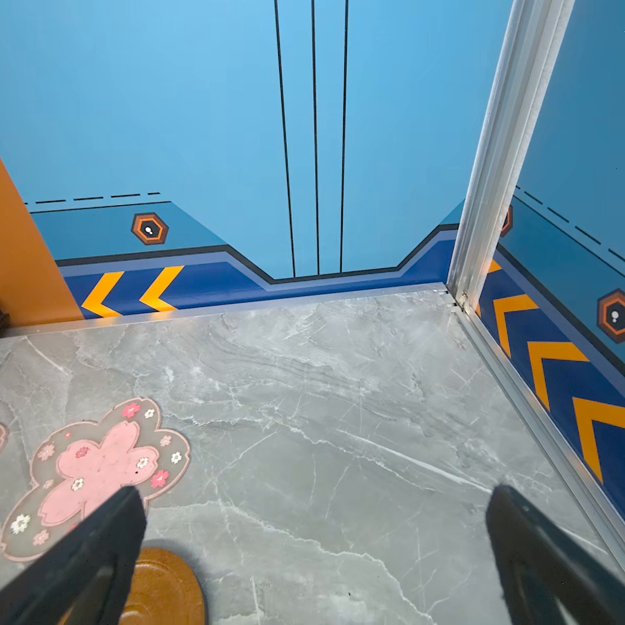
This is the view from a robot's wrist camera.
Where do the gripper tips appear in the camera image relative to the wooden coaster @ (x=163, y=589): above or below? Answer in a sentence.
In the camera image, the gripper tips are above the wooden coaster @ (x=163, y=589).
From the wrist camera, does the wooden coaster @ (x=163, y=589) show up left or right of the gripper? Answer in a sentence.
To center on the wooden coaster @ (x=163, y=589), the arm must translate left.
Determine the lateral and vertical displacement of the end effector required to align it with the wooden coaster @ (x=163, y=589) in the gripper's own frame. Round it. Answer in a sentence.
To line the gripper up with the wooden coaster @ (x=163, y=589) in its own frame, it should move 11 centimetres to the left and 21 centimetres down.
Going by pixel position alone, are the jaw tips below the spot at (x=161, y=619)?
No.
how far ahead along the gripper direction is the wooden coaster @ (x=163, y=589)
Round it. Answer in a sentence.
The forward distance from the fingertips along the gripper's axis to the wooden coaster @ (x=163, y=589) is 8 centimetres.
